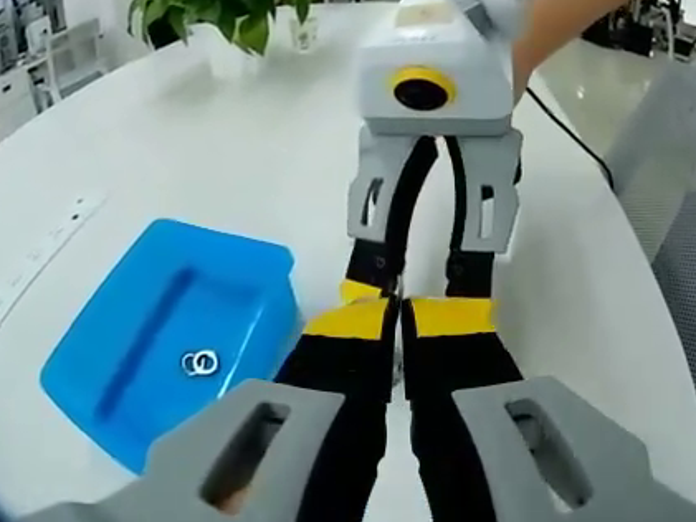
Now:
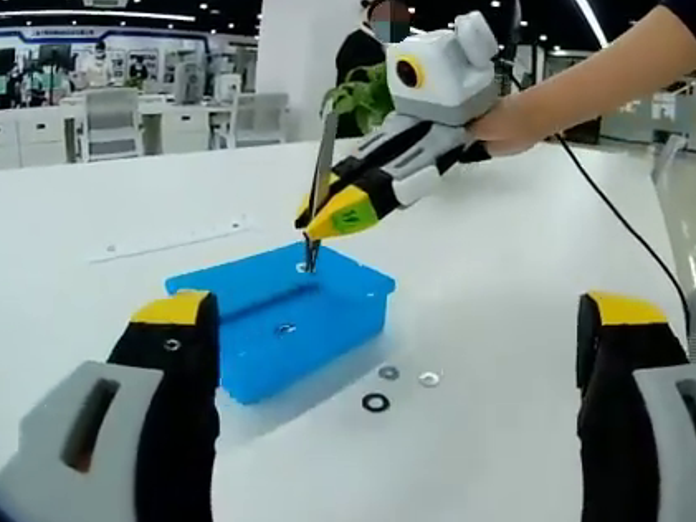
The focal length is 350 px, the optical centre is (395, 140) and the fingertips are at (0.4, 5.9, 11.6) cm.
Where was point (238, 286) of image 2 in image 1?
[121, 319]
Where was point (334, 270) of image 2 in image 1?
[205, 249]
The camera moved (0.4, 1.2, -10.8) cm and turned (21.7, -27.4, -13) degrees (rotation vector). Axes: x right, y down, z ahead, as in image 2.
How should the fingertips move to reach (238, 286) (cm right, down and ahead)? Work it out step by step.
Match in image 1: (121, 319)
Lens distortion: significant, but it mostly cancels in the depth
Corrected for the turn = (121, 319) rotated by (-21.7, 27.4, 13) degrees = (253, 398)
Shift in y = 398 - 286 = 112 px
Pixels from centre = 398 - 140 = 258 px
Depth = (focal length * move down - pixels from centre * move ahead) / shift = (350 * 1.2 - 258 * (-10.8)) / 112 = (420 - (-2786.4)) / 112 = 3206.4 / 112 = 28.6 cm
Right of the camera ≈ -14.8 cm
Down from the camera ≈ 13.8 cm
Offset = (right, down, depth) - fingertips = (-14.8, 13.8, 28.6) - (0.4, 5.9, 11.6) = (-15.2, 7.9, 17.0) cm
Would closing now pinch that exact spot? no
